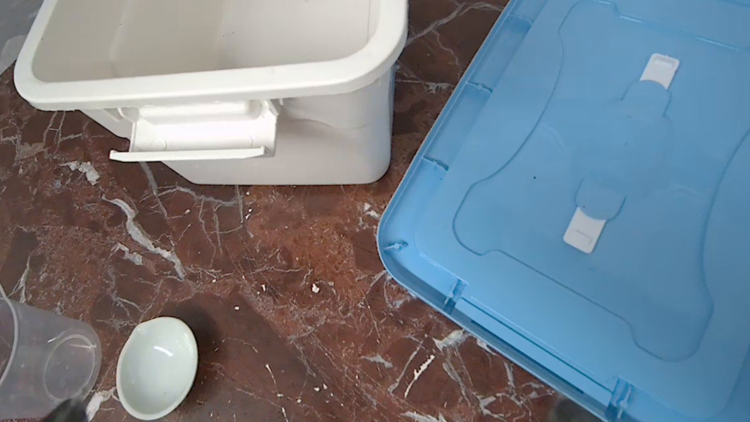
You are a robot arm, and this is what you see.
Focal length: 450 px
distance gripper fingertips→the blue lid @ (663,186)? 32.9 centimetres.
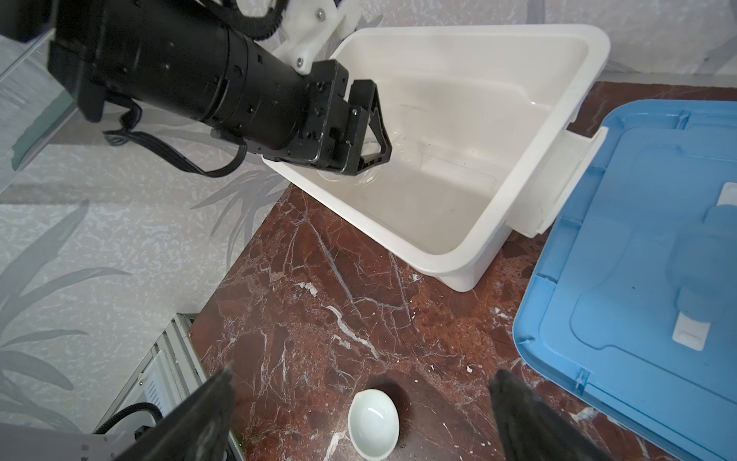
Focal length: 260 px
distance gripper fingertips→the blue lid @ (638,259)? 33.9 centimetres.
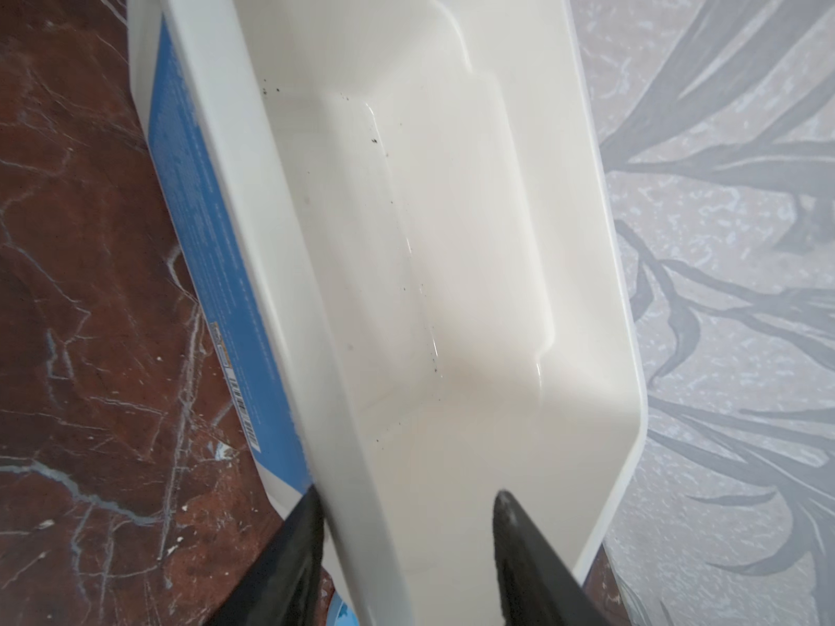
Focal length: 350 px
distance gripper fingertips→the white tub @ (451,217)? 24.3 centimetres.
